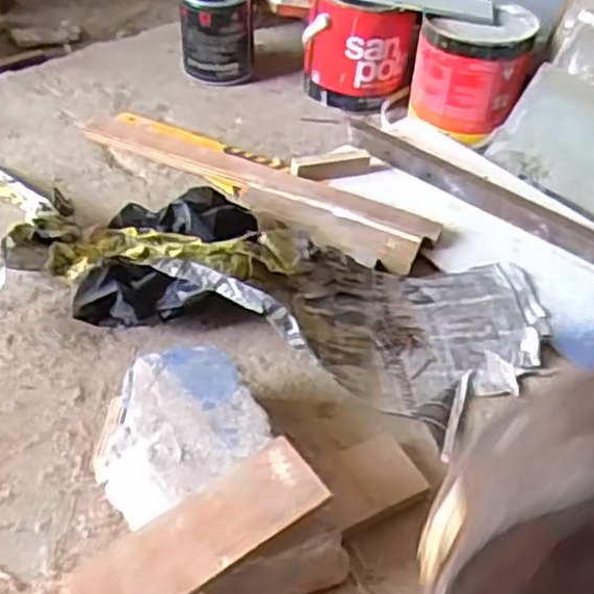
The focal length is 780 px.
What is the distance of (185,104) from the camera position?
1.069 metres

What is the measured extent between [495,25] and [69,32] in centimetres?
70.1

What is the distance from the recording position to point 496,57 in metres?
0.998

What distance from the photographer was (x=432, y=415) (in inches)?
28.03

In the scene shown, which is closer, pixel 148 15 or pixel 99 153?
pixel 99 153

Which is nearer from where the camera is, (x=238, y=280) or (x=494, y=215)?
(x=238, y=280)

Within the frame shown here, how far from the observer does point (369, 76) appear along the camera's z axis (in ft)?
3.573

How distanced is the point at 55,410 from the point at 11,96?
1.817 ft

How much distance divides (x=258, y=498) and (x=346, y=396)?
20.6 cm

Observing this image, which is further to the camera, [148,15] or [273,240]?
[148,15]

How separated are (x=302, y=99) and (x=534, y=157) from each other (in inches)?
13.18

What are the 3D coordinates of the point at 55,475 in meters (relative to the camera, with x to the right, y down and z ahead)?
(-0.195, 0.144, 0.633)

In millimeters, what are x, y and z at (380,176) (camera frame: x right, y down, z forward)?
(104, -151, 972)

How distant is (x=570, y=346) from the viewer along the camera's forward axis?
0.809m

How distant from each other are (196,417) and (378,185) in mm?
471

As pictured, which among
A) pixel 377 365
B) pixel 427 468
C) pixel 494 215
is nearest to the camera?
pixel 427 468

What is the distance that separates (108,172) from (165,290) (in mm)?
292

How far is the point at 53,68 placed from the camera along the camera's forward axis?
1103 millimetres

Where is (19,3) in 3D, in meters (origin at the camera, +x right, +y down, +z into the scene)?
(-0.502, -0.530, 1.384)

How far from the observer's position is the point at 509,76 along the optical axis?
1032mm

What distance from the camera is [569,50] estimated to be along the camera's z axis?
1.012 meters

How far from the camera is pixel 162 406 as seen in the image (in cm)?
60.4

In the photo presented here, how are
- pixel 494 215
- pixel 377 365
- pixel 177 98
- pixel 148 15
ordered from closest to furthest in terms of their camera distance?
pixel 377 365, pixel 494 215, pixel 177 98, pixel 148 15
